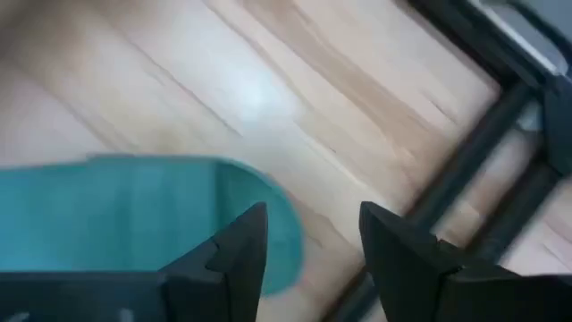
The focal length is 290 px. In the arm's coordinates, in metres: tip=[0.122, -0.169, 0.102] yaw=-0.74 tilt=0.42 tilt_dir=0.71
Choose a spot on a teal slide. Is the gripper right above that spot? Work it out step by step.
Teal slide: at (112, 213)
Spot straight below the gripper: (291, 194)
Gap right in the picture ≈ -0.132 m
Gap up in the picture ≈ -0.014 m
Picture right, in the arm's axes = (cos(yaw), sin(yaw)) = (cos(-0.74), sin(-0.74)) = (0.738, -0.674)
Picture up, in the arm's axes = (-sin(yaw), cos(yaw)) = (0.674, 0.738)
Move = gap right · picture right + gap up · picture up = -0.132 · (0.738, -0.674) + (-0.014) · (0.674, 0.738) = (-0.107, 0.079) m
Goal = tip + move = (0.122, -0.169) + (-0.107, 0.079) = (0.015, -0.090) m
Distance to move = √((-0.107)² + 0.079²) = 0.133 m
Lined up (within 0.02 m)? 0.133 ≥ 0.02, so no
